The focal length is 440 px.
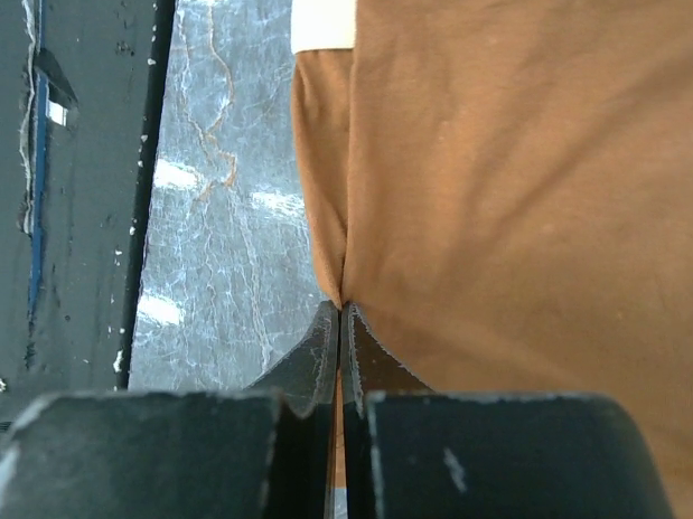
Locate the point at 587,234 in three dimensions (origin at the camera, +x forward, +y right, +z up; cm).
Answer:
(13.9, 7.7, 0.8)

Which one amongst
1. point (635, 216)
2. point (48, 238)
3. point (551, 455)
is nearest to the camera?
point (551, 455)

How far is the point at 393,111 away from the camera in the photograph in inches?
5.81

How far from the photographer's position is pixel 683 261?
131 mm

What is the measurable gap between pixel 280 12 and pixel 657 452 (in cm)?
20.3

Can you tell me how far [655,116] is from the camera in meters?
0.13

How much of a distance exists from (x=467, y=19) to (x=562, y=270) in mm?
86

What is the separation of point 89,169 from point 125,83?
46 mm

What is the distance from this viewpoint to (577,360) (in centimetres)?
14.6

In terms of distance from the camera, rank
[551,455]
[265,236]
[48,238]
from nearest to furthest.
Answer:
[551,455], [265,236], [48,238]

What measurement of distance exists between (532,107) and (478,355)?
0.08m

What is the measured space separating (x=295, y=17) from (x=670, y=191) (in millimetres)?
138

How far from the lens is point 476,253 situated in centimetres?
15.0

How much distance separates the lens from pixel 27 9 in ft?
0.64

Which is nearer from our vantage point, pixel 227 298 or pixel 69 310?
pixel 227 298

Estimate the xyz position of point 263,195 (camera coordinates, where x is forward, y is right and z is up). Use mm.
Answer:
(181, -34, 27)

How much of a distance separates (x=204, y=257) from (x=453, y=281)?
0.364 ft

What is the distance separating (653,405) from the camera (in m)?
0.14

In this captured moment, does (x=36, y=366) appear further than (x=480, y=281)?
Yes

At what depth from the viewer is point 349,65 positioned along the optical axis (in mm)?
150

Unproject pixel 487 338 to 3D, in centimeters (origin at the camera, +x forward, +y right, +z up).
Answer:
(15.3, 4.9, -2.8)

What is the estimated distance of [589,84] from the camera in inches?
5.11

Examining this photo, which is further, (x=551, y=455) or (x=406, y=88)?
(x=406, y=88)
